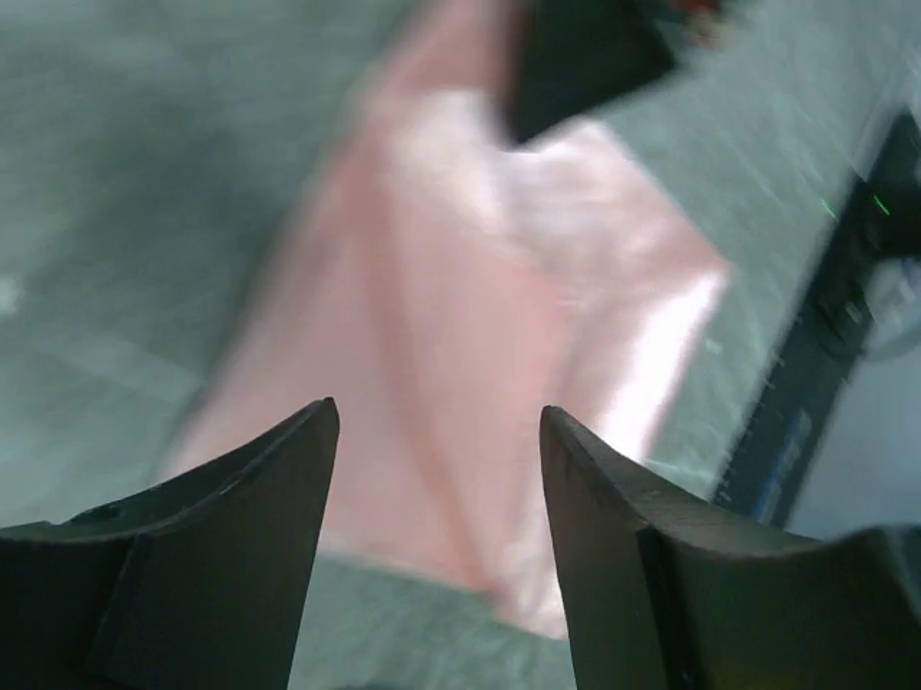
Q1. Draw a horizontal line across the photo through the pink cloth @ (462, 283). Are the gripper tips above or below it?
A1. below

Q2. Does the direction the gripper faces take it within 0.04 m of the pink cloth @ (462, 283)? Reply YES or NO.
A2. NO

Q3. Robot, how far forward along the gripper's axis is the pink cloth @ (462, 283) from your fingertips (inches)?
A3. 4.3 in

